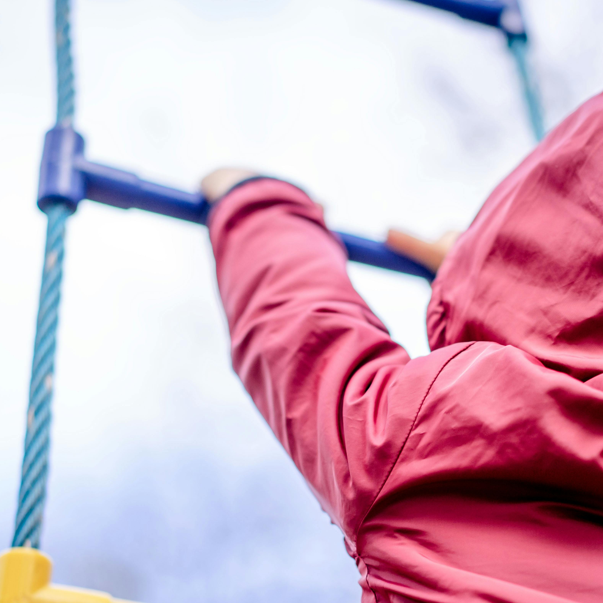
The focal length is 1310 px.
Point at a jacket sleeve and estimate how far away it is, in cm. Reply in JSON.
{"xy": [313, 348], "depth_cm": 82.2}
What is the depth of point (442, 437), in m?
0.704
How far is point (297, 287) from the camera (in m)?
0.881
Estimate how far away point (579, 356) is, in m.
0.734
